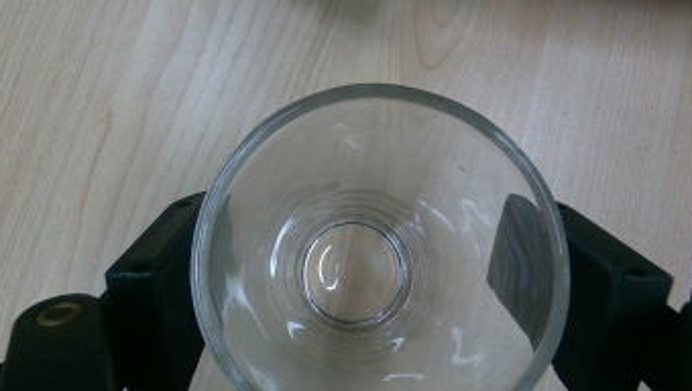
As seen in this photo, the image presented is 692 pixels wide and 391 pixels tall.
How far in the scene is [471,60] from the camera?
0.199 meters

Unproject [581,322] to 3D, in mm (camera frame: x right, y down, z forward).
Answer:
(41, 22, 78)

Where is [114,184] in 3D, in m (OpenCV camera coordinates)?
(-0.100, -0.005, 0.185)

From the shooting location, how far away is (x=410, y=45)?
200mm

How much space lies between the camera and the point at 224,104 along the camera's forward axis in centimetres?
19.3

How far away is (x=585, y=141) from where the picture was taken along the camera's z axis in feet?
0.638

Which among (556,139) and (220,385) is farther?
(556,139)

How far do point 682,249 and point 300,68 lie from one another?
17.8 centimetres

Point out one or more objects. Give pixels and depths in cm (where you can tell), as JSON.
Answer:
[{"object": "wooden table", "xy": [15, 96], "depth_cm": 19.1}, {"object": "clear drinking glass", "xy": [379, 269]}]

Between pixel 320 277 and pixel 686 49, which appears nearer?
pixel 320 277

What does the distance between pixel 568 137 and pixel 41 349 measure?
19.9cm

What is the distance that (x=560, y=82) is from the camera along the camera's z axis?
0.199 metres

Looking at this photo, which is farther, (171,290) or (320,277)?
(320,277)

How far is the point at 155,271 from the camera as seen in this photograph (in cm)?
6.9

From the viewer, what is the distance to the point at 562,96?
198 millimetres

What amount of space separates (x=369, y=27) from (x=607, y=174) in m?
0.120

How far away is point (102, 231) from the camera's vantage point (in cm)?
18.1

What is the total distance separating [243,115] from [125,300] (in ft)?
0.442
